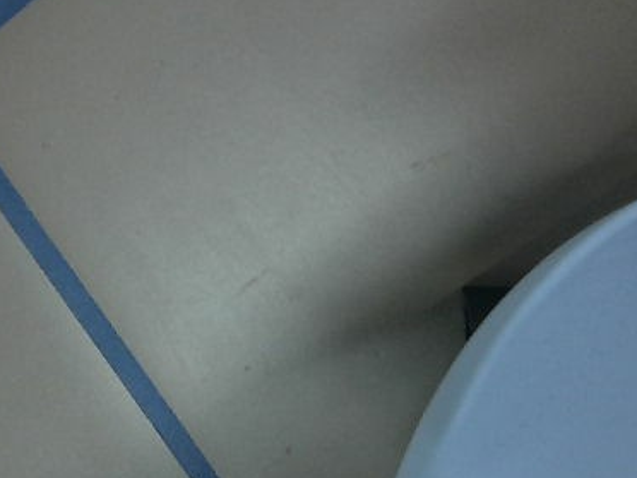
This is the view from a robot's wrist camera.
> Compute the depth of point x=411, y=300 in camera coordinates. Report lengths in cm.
Roughly 27.3cm.
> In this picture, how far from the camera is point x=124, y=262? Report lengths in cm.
28.5cm.
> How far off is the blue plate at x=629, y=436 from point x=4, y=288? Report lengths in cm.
The distance is about 21.9cm.
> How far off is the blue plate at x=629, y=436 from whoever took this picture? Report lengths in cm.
Roughly 22.4cm from the viewpoint.
